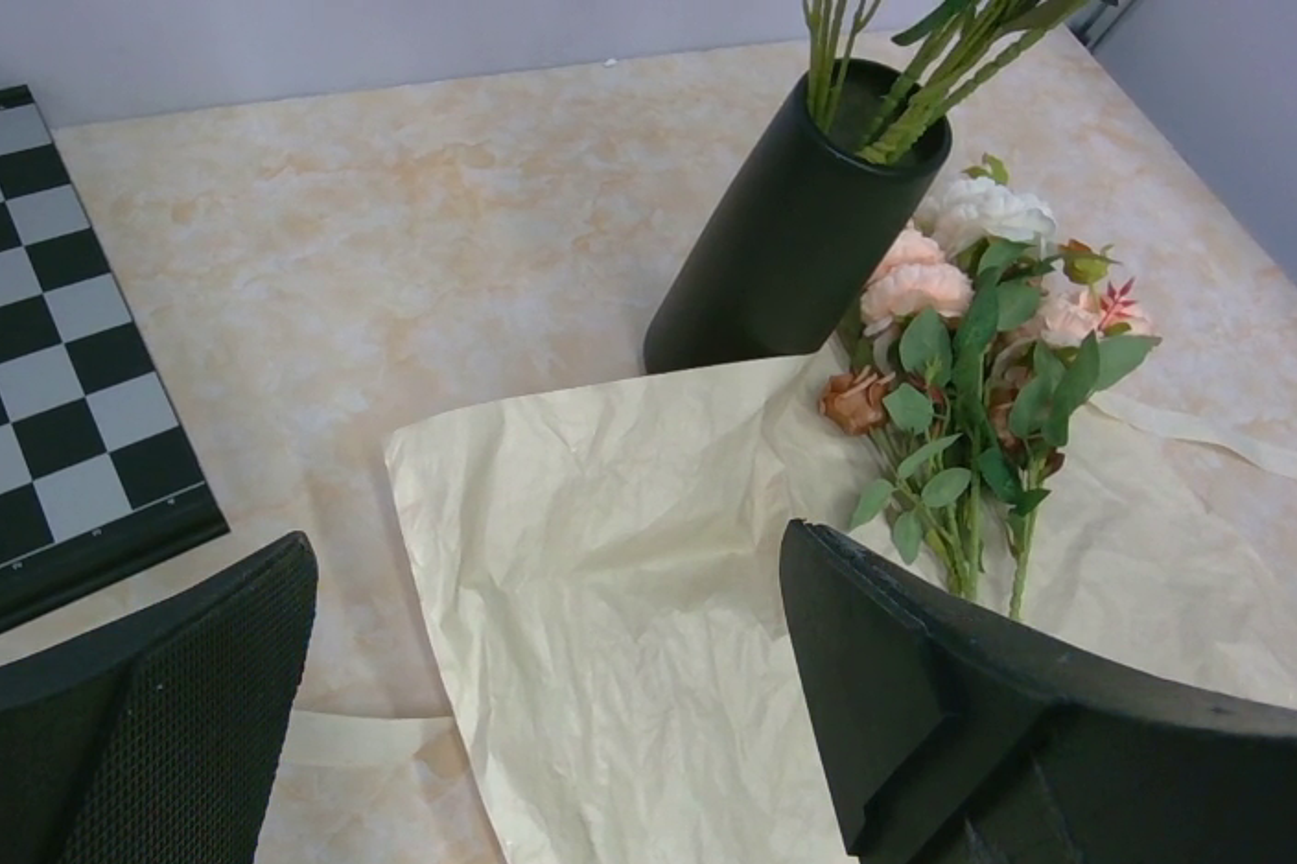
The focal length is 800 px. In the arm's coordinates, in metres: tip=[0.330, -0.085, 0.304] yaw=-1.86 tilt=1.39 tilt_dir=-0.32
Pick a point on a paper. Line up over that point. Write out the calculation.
Paper: at (595, 502)
Spot straight below the gripper: (481, 747)
Error right in the image ≈ 0.051 m
Error up in the image ≈ 0.115 m
Image right, in the arm's axes = (cos(yaw), sin(yaw)) = (cos(-1.86), sin(-1.86)) = (-0.285, -0.958)
Image up, in the arm's axes = (-sin(yaw), cos(yaw)) = (0.958, -0.285)
Move = error right · image right + error up · image up = 0.051 · (-0.285, -0.958) + 0.115 · (0.958, -0.285) = (0.096, -0.082) m
New position = tip + move = (0.330, -0.085) + (0.096, -0.082) = (0.426, -0.167) m
Distance to move = √(0.096² + (-0.082)²) = 0.126 m
Lined up before the move (within 0.02 m)? 0.126 ≥ 0.02, so no
